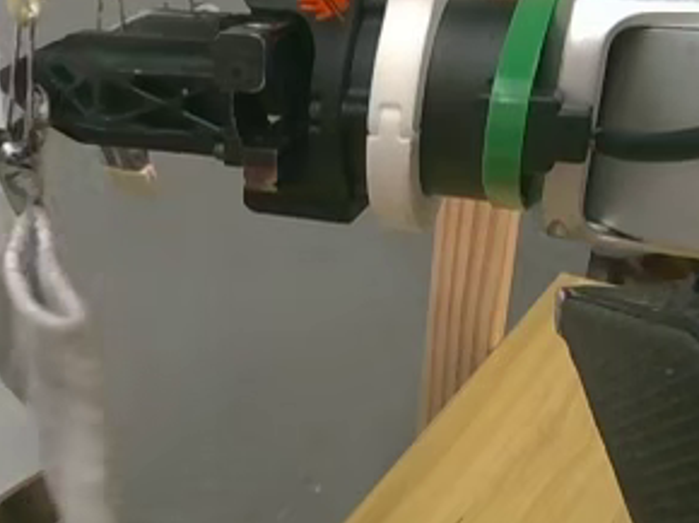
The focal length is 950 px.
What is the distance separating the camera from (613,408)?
103 mm

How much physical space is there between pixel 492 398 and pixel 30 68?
0.342m

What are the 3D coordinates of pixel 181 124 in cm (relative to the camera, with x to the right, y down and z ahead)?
(-4.0, -3.2, 22.6)

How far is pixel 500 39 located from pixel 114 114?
0.090 m

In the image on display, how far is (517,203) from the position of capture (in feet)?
0.713

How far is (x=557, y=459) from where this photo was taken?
47.4 cm

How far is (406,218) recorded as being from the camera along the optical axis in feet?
0.741

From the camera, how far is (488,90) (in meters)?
0.208

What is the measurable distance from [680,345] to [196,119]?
155 mm

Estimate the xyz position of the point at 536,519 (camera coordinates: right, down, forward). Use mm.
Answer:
(81, 115, 438)

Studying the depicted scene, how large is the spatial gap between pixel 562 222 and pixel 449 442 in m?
0.276

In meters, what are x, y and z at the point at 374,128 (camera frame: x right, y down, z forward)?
(0.005, -0.029, 0.214)

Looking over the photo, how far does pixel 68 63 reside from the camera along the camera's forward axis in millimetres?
226

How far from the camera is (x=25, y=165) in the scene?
0.732 feet

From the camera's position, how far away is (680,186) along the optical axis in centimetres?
21.0

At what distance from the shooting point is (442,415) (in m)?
0.495
